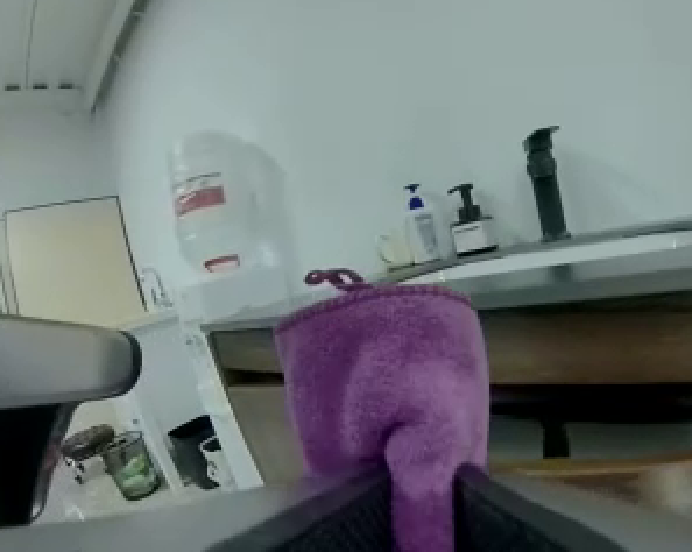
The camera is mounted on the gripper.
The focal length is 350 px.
### Find the purple cloth. Give the pixel, then the depth in meters. Return JSON.
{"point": [392, 441], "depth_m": 0.08}

